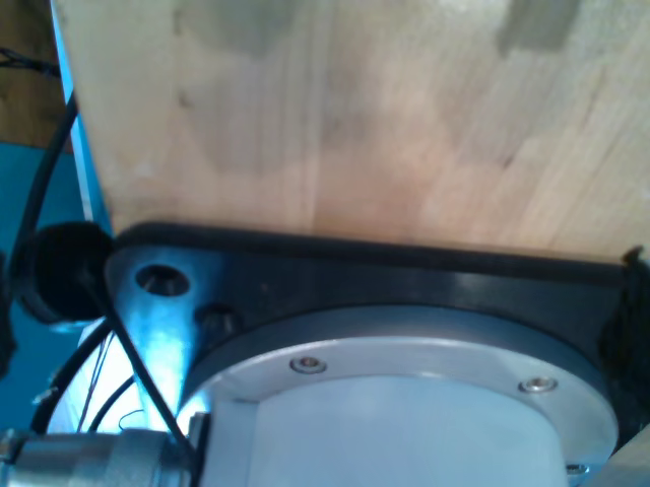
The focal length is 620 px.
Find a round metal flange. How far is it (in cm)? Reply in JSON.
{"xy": [500, 355], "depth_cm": 13.7}
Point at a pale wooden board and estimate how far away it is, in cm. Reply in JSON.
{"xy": [457, 122], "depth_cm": 11.0}
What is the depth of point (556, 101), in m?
0.106
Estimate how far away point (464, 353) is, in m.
0.137
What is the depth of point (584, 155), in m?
0.114
